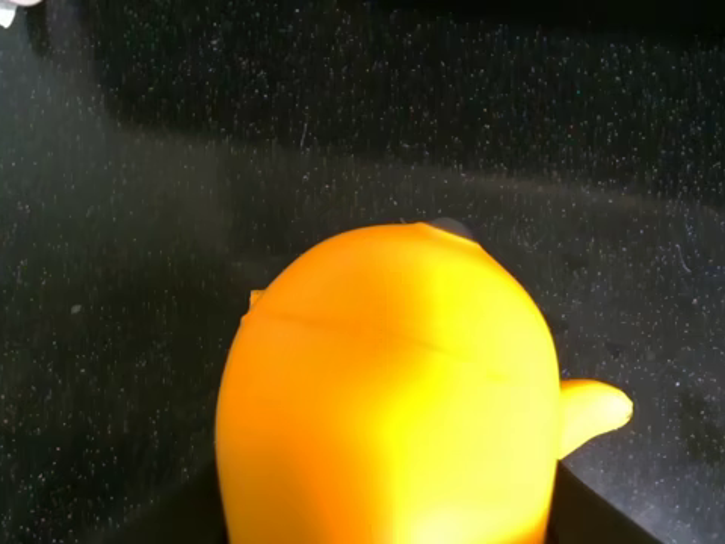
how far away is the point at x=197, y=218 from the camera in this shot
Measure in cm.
20.8 cm.
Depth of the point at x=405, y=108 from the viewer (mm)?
222 mm.
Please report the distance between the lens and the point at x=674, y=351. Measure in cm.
18.9 cm.
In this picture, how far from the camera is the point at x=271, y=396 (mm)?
68 mm.
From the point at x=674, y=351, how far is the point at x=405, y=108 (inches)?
5.9 in.
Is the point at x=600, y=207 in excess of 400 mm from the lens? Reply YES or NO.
NO.
